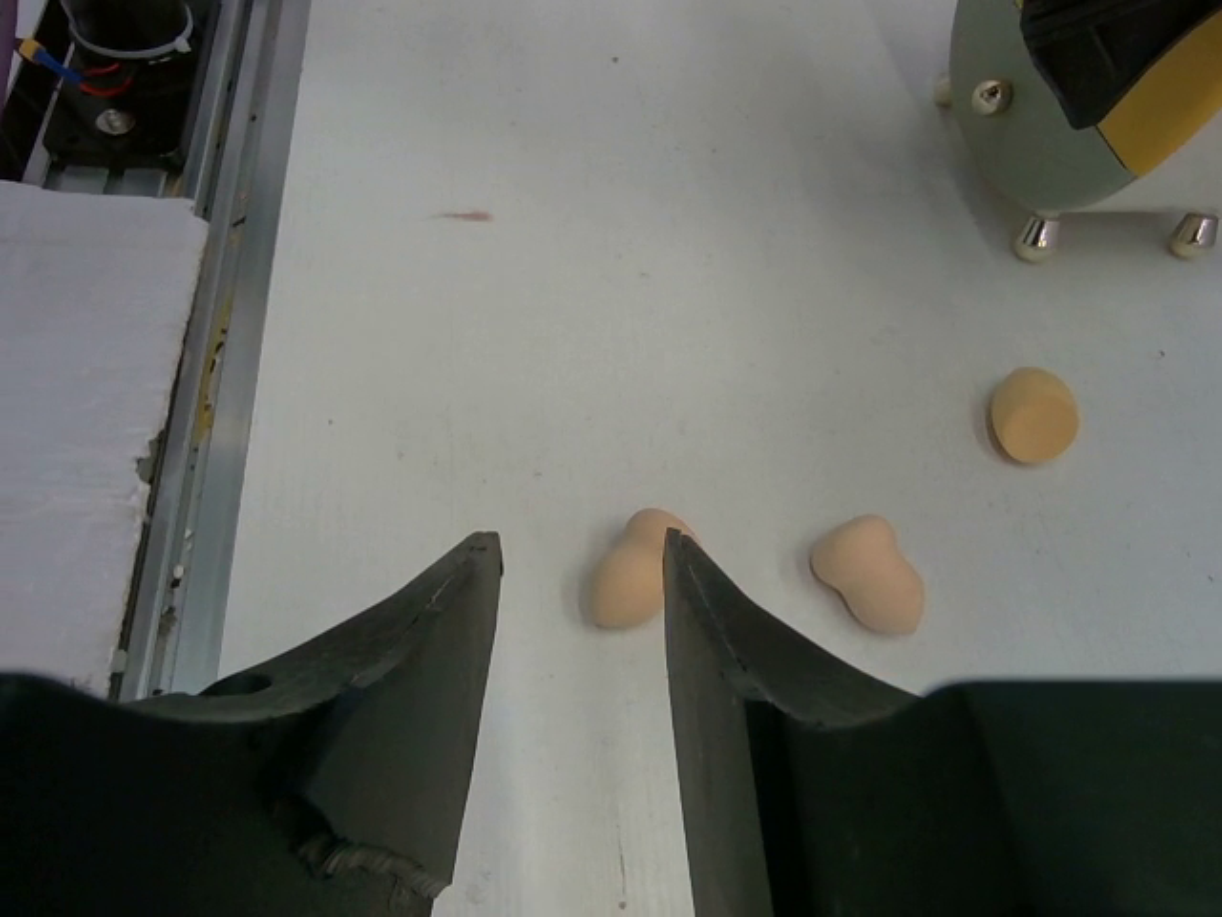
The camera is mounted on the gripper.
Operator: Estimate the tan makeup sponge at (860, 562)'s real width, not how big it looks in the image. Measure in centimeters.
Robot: 3.3
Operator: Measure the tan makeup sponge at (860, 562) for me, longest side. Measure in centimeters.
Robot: 5.5
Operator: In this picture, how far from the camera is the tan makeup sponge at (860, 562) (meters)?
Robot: 0.328
